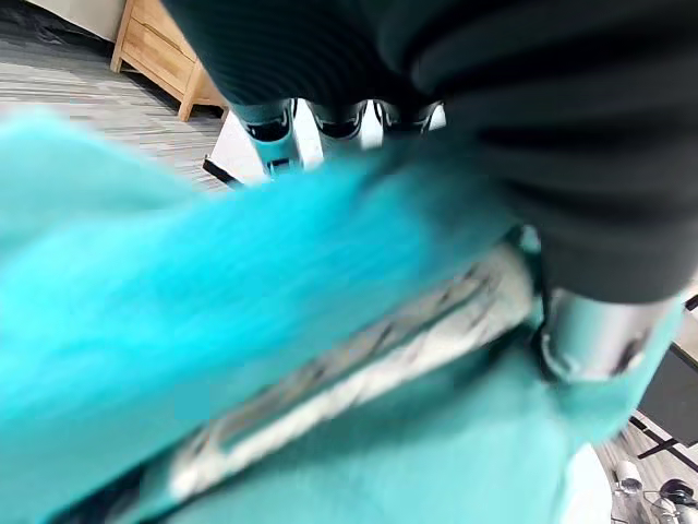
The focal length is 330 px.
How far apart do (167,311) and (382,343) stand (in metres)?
0.056

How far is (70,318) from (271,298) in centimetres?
5.4

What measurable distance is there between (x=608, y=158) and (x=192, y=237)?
91mm

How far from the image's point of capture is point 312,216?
0.275 ft

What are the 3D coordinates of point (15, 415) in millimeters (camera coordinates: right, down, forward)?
(-75, 31, 71)

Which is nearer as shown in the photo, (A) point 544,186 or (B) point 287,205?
(A) point 544,186

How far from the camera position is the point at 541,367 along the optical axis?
86 mm

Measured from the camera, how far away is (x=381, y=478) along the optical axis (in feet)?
0.281

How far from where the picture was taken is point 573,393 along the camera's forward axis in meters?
0.086

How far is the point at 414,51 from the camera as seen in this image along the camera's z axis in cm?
6.1

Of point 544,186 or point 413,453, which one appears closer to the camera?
point 544,186

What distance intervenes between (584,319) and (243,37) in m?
0.104

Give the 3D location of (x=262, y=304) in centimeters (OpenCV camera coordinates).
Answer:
(-2.4, 0.8, 8.3)

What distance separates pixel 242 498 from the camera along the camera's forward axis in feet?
0.275

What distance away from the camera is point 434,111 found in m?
0.120

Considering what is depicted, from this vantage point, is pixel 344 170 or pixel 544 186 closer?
pixel 544 186

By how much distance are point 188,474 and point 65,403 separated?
0.033 m

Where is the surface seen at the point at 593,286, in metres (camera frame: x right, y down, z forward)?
(0.052, 0.003, 0.073)

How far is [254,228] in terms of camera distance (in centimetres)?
8.5

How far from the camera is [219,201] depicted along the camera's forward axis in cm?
8.8

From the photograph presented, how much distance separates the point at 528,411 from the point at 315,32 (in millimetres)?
107
